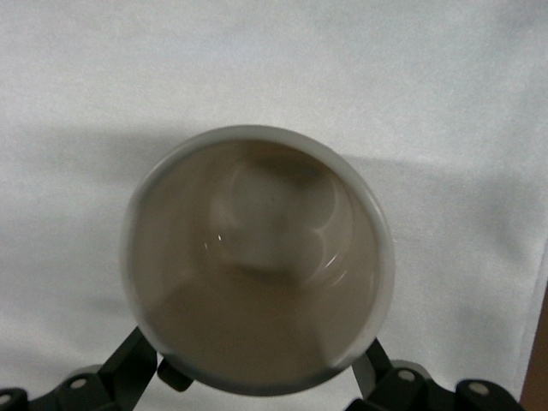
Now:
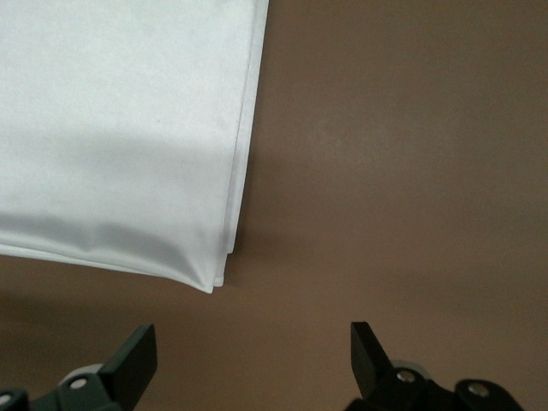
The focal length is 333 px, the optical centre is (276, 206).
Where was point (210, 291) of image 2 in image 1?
out of view
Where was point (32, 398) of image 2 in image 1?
on the gripper
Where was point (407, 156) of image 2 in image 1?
out of view
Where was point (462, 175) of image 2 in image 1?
out of view
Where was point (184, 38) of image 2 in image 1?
[433, 94]
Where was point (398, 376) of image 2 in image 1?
on the gripper
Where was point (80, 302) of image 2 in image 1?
out of view
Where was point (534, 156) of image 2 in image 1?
out of view
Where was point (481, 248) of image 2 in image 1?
out of view
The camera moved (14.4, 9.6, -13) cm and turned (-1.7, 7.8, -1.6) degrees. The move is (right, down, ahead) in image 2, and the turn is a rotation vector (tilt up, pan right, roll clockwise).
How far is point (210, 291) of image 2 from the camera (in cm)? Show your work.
Same point in image 1: out of view, so can't triangulate
Estimated depth ≈ 32.6 cm
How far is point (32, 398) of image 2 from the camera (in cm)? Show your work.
Same point in image 1: it moves with the camera, so can't triangulate
Estimated depth ≈ 36.7 cm
